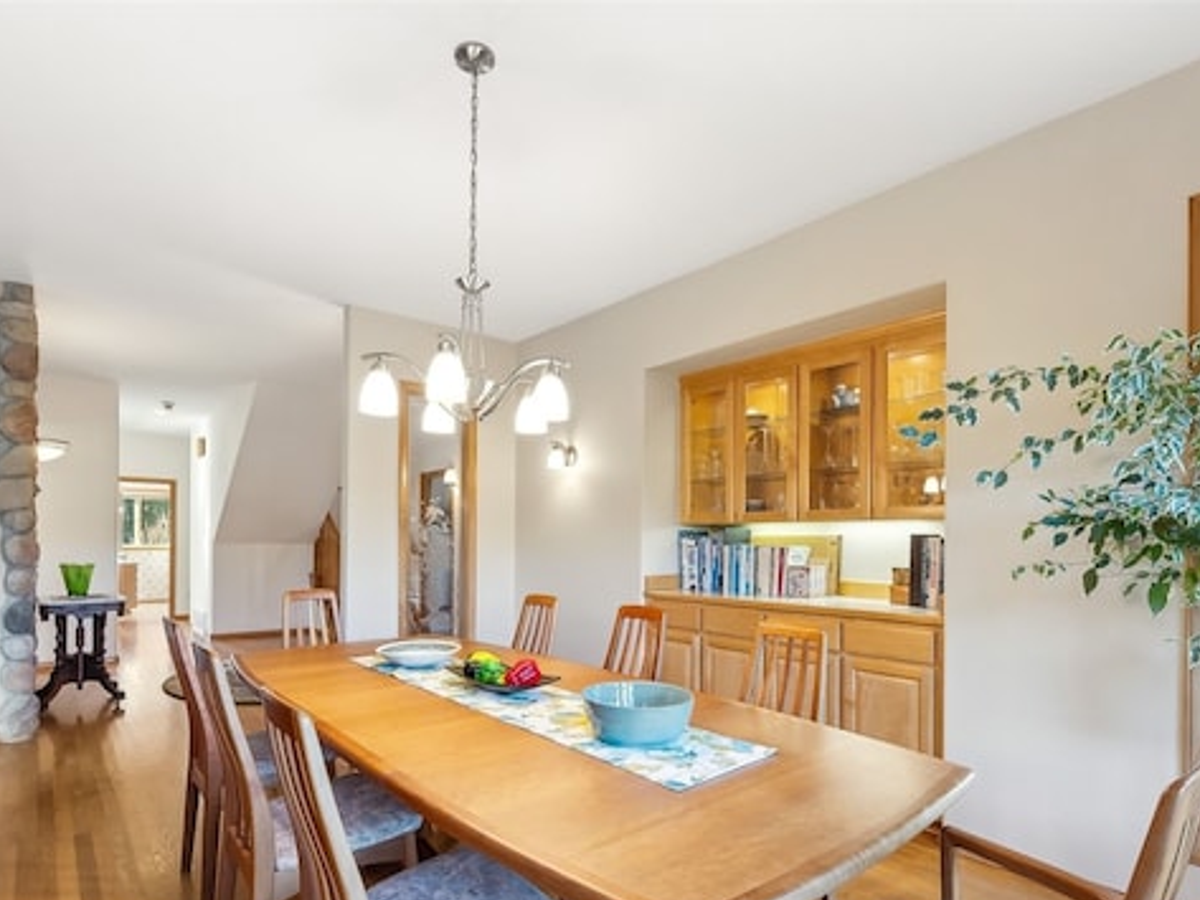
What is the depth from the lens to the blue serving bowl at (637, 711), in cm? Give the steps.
Edge pixels: (587, 711), (692, 711)
Physical span parallel to the image plane ≈ 23.7 cm
Apparent span = 692 − 587 = 105 px
Focal length ≈ 680 px
Depth = focal length × physical span ÷ apparent span = 680 × 23.7 ÷ 105 = 153.5 cm
